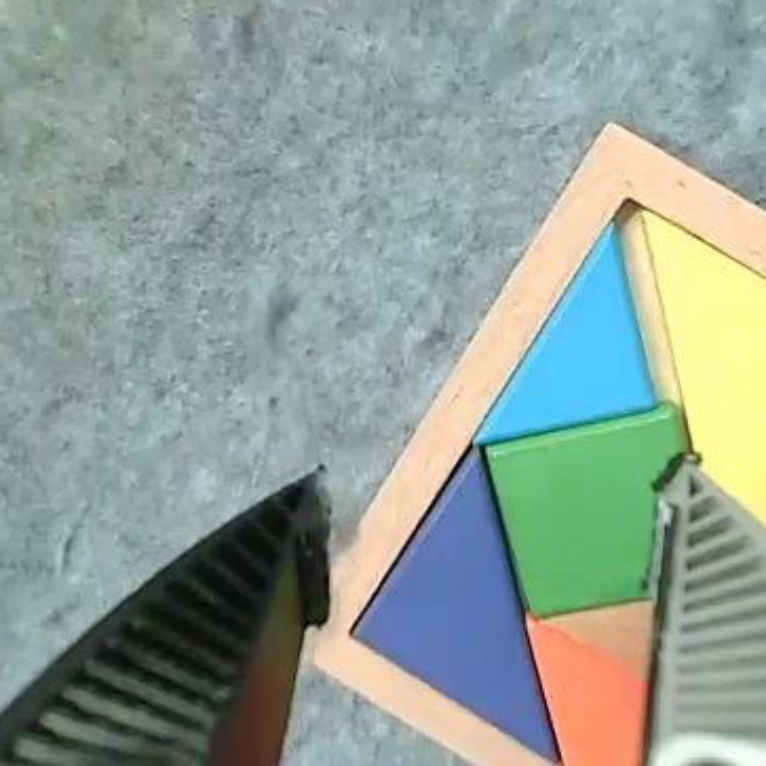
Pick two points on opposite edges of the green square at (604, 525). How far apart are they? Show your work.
Physical size ≈ 3.5 cm
Edges: (580, 426), (623, 602)
Size in pixels = √((623 - 580)² + (602 - 426)²) = 181 px
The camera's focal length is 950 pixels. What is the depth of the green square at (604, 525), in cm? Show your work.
Depth = focal length · physical size / size in pixels = 950 · 3.5 / 181 = 18.4 cm
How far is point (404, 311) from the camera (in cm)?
18.6
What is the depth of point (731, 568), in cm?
10.4
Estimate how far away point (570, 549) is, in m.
0.18
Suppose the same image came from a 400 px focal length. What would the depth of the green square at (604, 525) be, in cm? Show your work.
Depth = focal length · physical size / size in pixels = 400 · 3.5 / 181 = 7.7 cm
